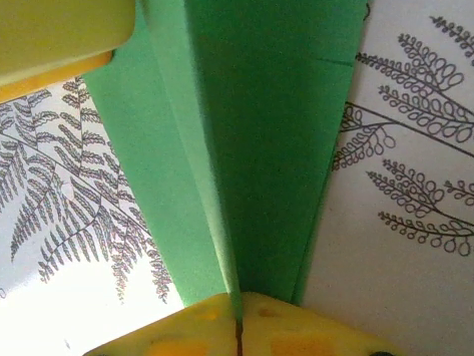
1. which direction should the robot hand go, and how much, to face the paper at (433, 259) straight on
right 3.4 centimeters, then up 2.7 centimeters
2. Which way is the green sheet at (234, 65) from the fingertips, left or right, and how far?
left 0.1 centimeters
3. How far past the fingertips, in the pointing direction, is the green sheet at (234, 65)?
1.5 centimeters
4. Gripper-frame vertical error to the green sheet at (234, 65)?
up 5.5 centimeters
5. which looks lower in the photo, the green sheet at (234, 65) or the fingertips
the fingertips
